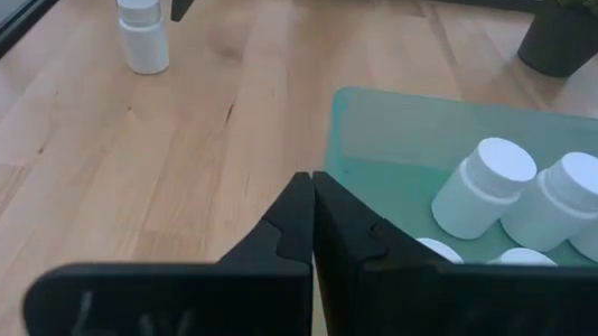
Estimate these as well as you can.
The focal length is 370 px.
<question>Assuming the camera doesn't move, which way should the round cap at pixel (x=138, y=1) be pushed sideways so it sits in the horizontal centre of the image?</question>
<answer>right</answer>
<question>With respect to the round cap at pixel (x=138, y=1), does the bottle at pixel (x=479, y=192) appear down or up in the frame?</question>
<answer>down</answer>
<question>With the bottle as the reference, is the round cap at pixel (x=138, y=1) to its left or right in the image?</question>
<answer>left</answer>
